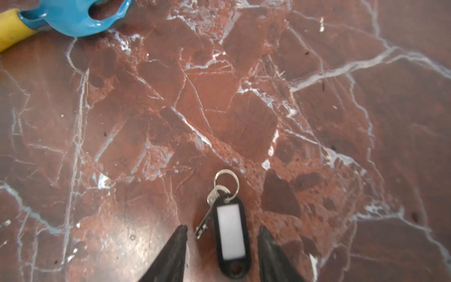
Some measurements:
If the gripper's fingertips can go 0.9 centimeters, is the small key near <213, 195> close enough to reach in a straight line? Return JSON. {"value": false}
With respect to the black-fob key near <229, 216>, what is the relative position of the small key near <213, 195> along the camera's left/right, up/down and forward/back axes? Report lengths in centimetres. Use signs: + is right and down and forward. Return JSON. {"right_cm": -1.0, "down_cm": -1.2, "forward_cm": 0.5}
